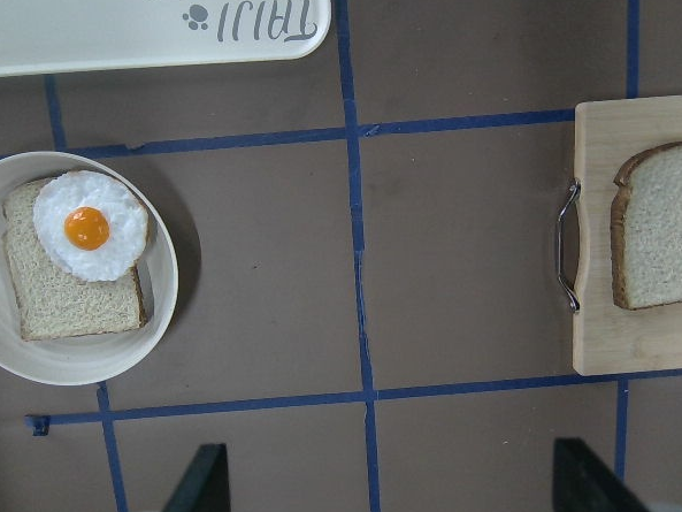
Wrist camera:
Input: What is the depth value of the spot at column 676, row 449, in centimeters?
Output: 50.6
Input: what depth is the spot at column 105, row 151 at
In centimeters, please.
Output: 45.4
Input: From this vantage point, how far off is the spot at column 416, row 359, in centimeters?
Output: 48.9
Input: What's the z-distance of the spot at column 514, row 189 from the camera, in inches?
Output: 18.1
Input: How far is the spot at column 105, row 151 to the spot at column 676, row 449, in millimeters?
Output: 592
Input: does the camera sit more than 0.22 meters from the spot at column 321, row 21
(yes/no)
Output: yes
